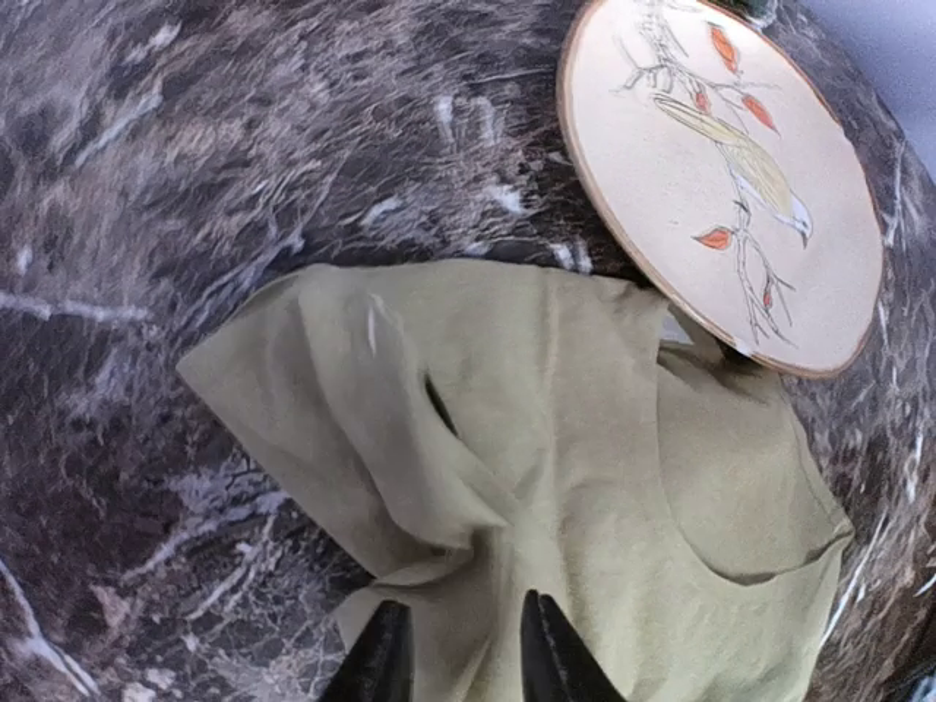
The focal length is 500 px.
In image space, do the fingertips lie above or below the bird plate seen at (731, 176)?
below

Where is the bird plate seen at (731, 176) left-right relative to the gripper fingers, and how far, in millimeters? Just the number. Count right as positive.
+122

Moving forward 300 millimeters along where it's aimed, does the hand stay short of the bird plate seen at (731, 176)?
no

